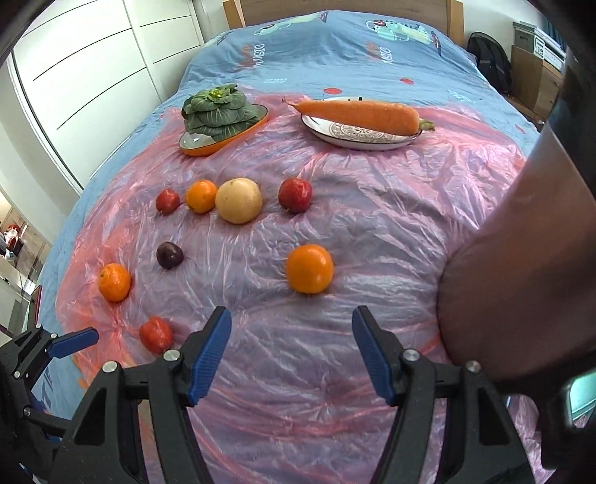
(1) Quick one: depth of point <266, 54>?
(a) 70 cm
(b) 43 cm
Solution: (a) 70 cm
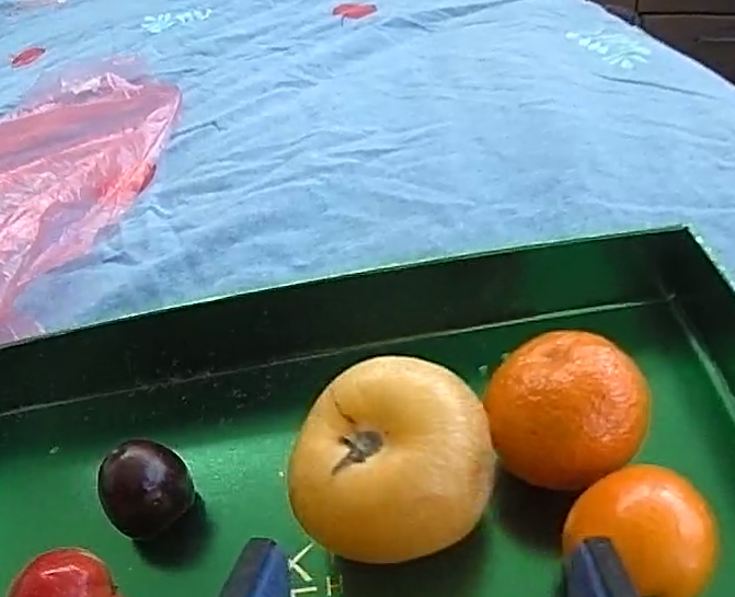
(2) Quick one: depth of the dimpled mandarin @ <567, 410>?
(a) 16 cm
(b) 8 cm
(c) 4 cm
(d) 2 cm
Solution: (a) 16 cm
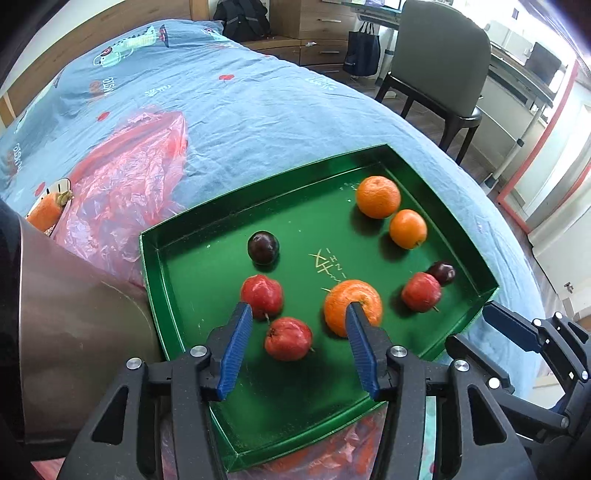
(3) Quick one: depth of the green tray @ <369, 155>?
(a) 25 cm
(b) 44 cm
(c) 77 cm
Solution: (a) 25 cm
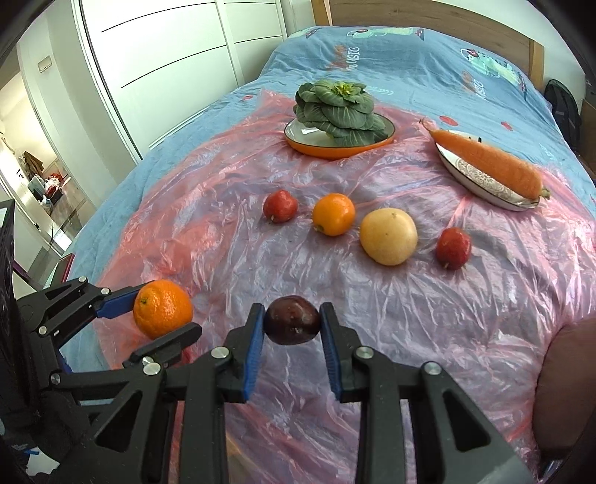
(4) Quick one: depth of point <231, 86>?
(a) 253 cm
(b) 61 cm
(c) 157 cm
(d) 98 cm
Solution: (d) 98 cm
